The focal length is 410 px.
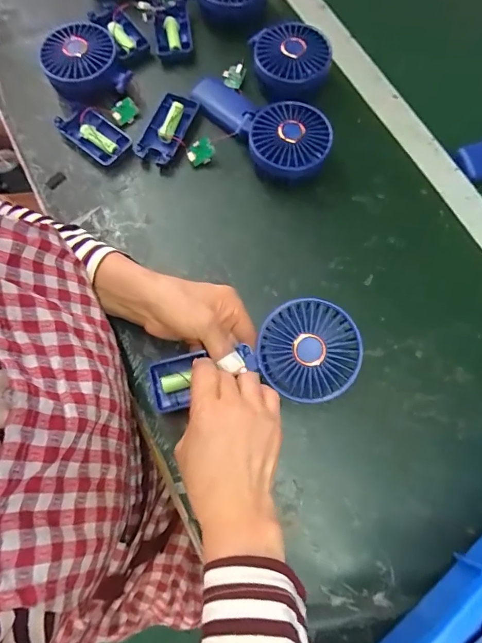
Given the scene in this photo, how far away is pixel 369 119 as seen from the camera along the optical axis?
0.491 meters

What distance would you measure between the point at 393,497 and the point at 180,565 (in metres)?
0.213

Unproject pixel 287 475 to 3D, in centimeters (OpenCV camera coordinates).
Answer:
(4.3, 14.2, 38.0)

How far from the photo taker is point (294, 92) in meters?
0.466

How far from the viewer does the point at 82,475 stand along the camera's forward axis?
0.859ft

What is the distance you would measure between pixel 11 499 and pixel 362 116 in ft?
1.673

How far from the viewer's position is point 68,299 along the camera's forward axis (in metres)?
0.311

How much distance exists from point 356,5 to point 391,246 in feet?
1.892

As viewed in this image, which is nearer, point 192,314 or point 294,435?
point 192,314

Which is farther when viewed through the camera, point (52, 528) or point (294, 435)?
point (294, 435)

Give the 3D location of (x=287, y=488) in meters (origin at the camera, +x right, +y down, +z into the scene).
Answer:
(0.042, 0.153, 0.377)

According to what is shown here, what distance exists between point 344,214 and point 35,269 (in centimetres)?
31.6

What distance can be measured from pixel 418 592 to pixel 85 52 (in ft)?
2.092

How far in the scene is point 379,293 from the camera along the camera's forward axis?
0.433 metres

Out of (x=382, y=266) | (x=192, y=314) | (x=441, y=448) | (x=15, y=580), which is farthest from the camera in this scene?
(x=382, y=266)

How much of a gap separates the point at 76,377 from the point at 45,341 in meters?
0.032

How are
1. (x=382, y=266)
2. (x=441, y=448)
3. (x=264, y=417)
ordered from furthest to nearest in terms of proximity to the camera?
(x=382, y=266) > (x=441, y=448) > (x=264, y=417)

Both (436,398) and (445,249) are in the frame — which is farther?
(445,249)

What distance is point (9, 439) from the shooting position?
0.692 feet

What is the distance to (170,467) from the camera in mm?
384

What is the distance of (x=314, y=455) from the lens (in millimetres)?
386

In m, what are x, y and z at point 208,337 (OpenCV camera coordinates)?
(-0.027, 0.013, 0.343)

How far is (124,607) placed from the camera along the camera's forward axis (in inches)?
15.33
